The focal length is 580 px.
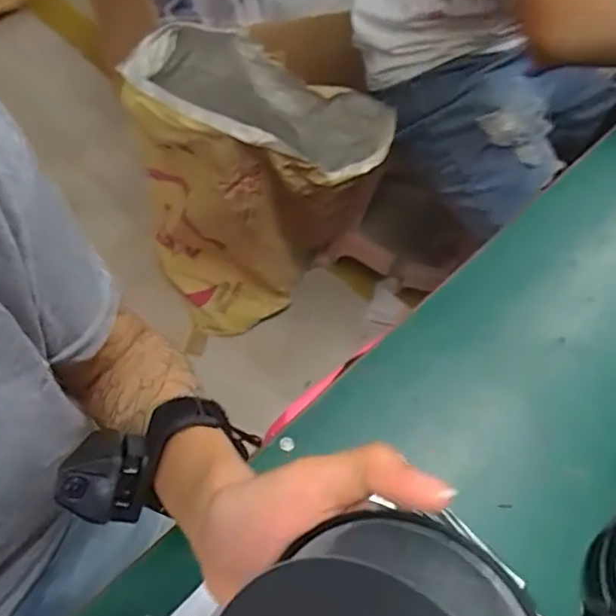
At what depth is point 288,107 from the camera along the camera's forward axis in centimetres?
94.8

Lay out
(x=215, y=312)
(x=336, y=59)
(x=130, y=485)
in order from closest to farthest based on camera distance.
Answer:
(x=130, y=485), (x=336, y=59), (x=215, y=312)

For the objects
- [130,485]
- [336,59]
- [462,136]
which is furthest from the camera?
[336,59]

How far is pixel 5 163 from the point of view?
0.248 metres

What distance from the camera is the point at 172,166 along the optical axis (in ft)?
3.584

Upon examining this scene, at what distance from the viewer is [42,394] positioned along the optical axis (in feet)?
1.017

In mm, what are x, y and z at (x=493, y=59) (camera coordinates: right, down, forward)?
(262, -351, 825)

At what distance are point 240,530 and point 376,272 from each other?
1.139 m

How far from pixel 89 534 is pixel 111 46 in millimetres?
1359

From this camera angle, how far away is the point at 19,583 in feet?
1.266

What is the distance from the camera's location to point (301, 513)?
208mm

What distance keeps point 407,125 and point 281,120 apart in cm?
22.2

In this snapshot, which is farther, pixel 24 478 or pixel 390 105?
pixel 390 105

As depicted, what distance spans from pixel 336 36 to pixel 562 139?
470 millimetres

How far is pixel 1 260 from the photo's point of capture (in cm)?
25.8

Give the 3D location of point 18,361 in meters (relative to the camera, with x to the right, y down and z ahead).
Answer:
(-0.143, 0.027, 0.282)

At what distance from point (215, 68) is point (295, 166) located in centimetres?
24.8

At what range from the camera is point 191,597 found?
34.5 cm

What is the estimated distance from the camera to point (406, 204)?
1542mm

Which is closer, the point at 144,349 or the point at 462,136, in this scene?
the point at 144,349

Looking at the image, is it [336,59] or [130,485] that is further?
[336,59]

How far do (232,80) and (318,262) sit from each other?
1.689 ft

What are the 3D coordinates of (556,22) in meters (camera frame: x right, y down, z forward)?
(0.269, -0.309, 0.634)
